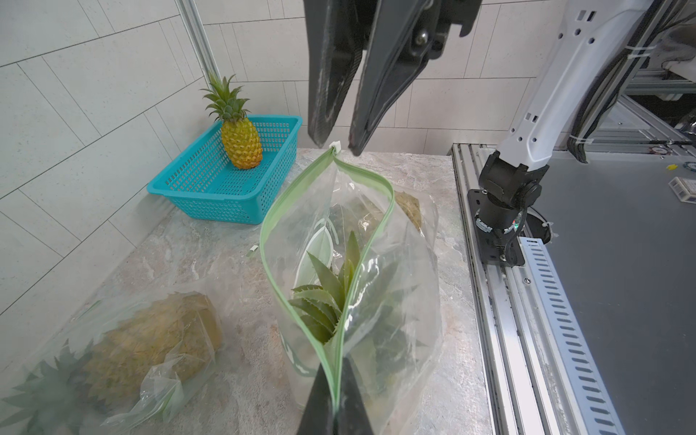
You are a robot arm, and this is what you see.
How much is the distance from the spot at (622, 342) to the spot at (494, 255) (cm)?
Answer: 18.6 cm.
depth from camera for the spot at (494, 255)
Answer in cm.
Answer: 44.3 cm.
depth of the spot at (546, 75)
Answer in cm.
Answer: 31.6 cm.
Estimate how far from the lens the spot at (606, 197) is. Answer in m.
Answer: 0.524 m.
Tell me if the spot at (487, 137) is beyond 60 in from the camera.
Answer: No.
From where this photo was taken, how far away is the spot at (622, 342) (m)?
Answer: 0.341 m.
